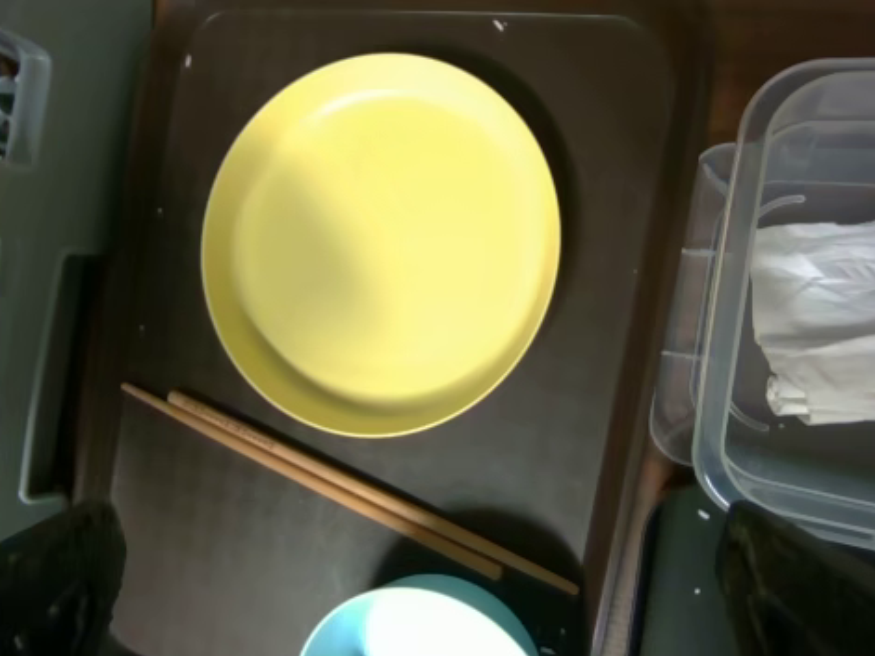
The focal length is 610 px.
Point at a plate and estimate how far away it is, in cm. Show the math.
Position in the image: (378, 261)
Edges: (379, 54), (379, 435)
Span in the image = 435 - 54 = 381 px
True span ≈ 18.8 cm
Distance = focal length · true span / span in the image = 610 · 18.8 / 381 = 30.1 cm
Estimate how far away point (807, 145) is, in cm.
23.4
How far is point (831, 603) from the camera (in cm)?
7.0
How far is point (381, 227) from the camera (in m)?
0.310
